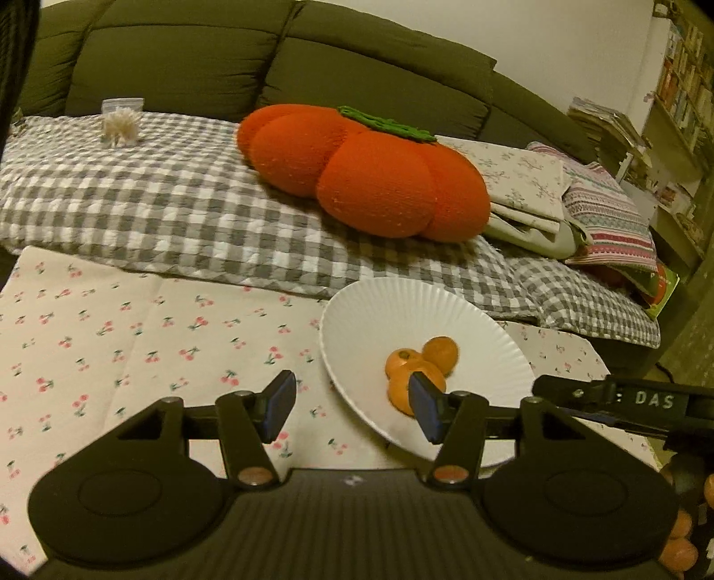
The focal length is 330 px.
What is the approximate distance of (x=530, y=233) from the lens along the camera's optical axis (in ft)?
1.79

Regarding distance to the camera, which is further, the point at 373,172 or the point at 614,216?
the point at 614,216

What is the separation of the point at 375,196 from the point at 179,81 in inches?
25.85

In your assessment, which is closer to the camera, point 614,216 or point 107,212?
point 107,212

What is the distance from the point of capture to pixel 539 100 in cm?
81.1

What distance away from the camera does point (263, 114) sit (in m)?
0.37

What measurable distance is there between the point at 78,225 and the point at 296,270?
246 millimetres

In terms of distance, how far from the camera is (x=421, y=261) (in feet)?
1.29

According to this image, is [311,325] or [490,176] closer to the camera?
[311,325]

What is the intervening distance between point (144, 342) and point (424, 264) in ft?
1.02

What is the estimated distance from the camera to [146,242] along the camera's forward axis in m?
0.28

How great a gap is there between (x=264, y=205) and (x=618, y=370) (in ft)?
2.91

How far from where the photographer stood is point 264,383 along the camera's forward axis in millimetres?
242

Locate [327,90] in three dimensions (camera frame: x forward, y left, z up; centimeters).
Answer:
(69.0, 6.1, 50.8)

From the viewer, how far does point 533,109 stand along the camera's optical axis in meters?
0.80

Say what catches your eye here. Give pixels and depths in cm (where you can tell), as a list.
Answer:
- big pumpkin-shaped orange cushion (371, 173): 31.3 cm
- white fluted plate (357, 312): 30.1 cm
- grey-and-white checked blanket (156, 205): 29.1 cm
- bookshelf (683, 89)
- cherry-print cloth (134, 330): 23.7 cm

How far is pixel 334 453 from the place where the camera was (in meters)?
0.21

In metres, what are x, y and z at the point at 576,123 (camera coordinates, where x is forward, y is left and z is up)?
(0.958, -0.891, 0.702)
